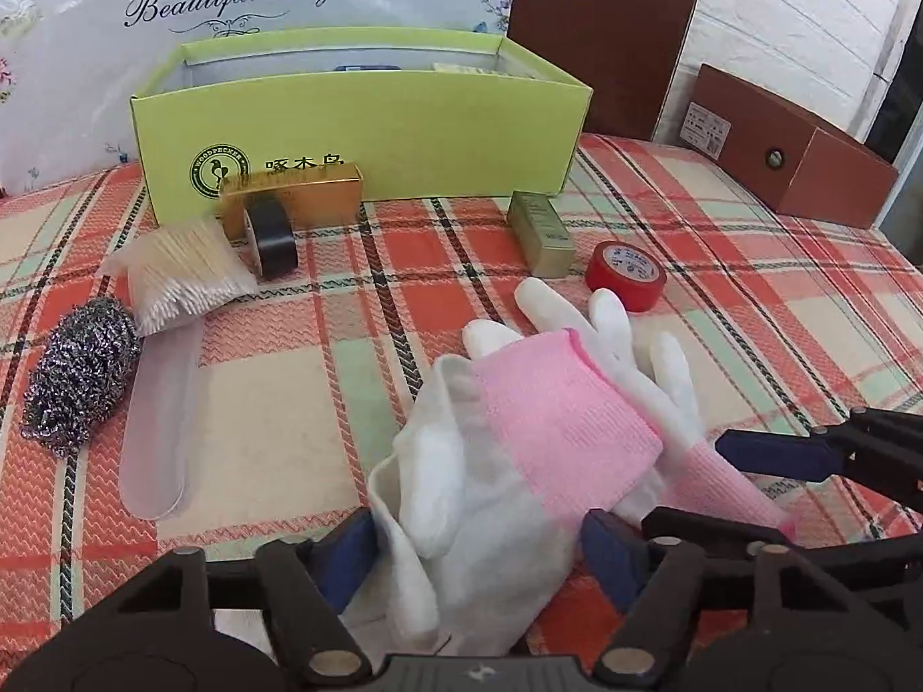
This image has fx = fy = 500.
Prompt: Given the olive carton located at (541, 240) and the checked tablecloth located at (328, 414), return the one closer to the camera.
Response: Of the two, the olive carton located at (541, 240) and the checked tablecloth located at (328, 414), the one nearest the camera is the checked tablecloth.

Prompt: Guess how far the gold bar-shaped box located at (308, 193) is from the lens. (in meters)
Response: The range from the camera to the gold bar-shaped box located at (308, 193) is 0.245 meters.

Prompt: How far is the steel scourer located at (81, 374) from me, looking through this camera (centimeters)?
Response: Measured from the camera, the steel scourer located at (81, 374) is 14.1 centimeters away.

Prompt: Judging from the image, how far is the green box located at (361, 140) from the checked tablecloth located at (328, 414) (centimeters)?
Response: The Euclidean distance from the green box located at (361, 140) to the checked tablecloth located at (328, 414) measures 16.7 centimeters.

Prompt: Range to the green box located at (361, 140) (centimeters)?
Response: The camera is separated from the green box located at (361, 140) by 25.2 centimeters.

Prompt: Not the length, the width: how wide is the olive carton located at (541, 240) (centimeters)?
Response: The real-world width of the olive carton located at (541, 240) is close to 2.8 centimeters.

